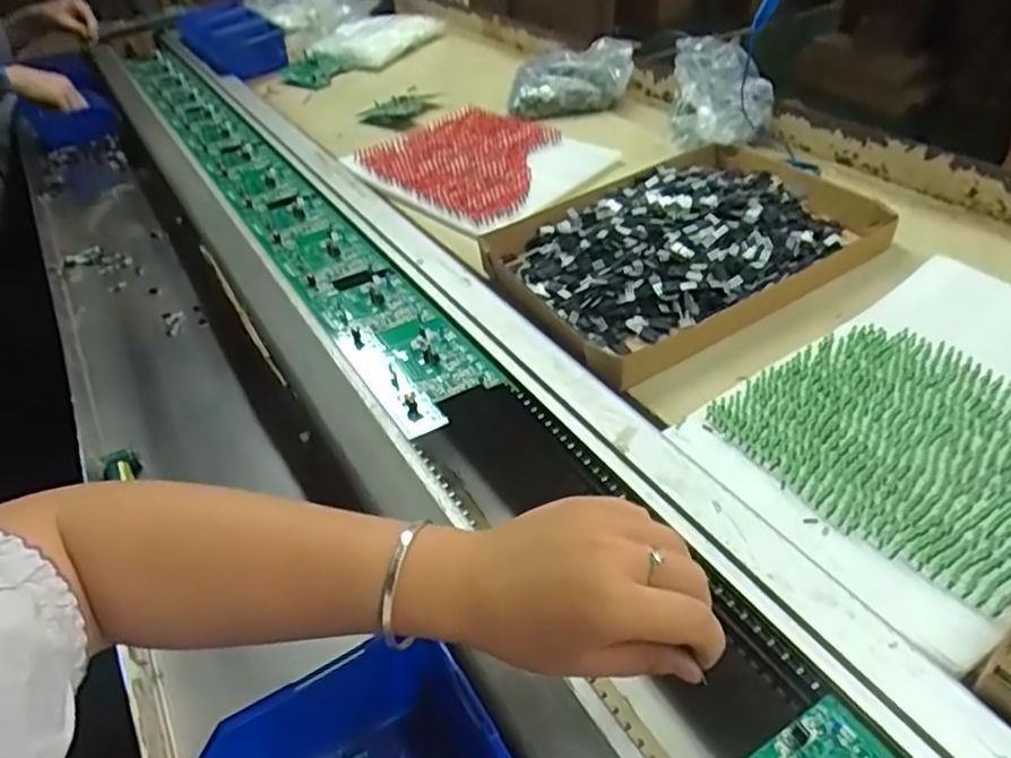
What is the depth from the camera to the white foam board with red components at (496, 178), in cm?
85.0
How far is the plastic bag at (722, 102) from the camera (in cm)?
75.4
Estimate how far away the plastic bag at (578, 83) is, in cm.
95.1
